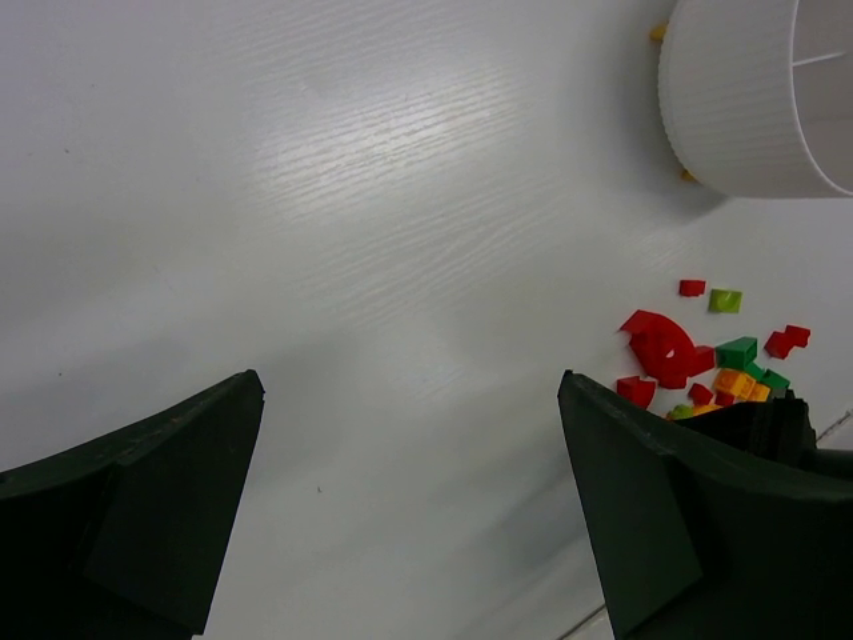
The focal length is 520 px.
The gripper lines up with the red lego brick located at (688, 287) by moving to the right.
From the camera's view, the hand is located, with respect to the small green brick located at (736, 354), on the left.
